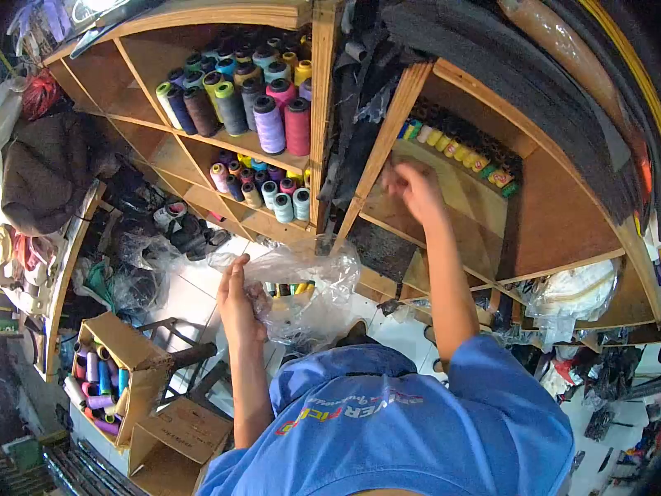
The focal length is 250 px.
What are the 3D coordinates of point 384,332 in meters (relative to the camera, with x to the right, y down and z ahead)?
(0.290, 0.449, 1.288)

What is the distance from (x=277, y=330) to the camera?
64.1 cm

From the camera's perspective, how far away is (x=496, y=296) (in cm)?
61.8

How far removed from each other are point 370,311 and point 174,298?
1238 mm

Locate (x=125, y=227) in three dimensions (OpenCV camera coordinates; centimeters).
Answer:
(-112.0, -12.5, 105.6)

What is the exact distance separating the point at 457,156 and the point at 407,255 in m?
0.325

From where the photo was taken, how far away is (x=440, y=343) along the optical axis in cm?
36.6

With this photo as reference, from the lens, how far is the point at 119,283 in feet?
3.362

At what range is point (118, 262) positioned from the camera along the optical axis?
1041mm

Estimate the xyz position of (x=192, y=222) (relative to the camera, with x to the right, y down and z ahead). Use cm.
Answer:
(-85.0, -16.1, 139.6)

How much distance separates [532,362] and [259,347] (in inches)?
47.04

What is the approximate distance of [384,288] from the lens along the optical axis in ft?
3.379

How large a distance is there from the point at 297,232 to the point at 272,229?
12.5cm

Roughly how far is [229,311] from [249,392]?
0.123 meters

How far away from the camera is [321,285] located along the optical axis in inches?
26.64

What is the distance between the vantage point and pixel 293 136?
37.6 cm

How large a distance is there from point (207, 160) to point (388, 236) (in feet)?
1.855

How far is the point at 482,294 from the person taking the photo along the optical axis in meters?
0.626
